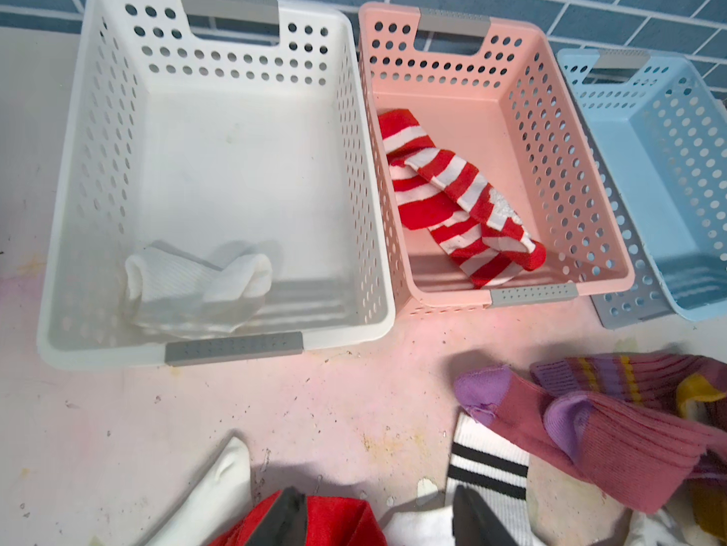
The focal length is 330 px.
3D dist the plain white sock seen at (197, 289) to pixel (208, 427): 10.4 cm.
distance from camera to pixel (558, 515): 27.6 cm.
depth of pixel (267, 275): 28.4 cm.
measured distance pixel (9, 332) to pixel (224, 480): 19.9 cm.
farther item, pixel (224, 480) vs the plain white sock seen at (197, 289): The plain white sock seen at (197, 289).
